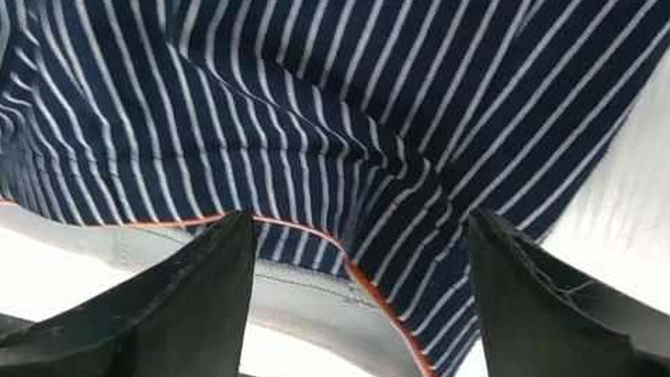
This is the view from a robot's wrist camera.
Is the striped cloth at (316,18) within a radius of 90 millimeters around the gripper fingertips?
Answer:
yes
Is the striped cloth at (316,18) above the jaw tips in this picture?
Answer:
yes
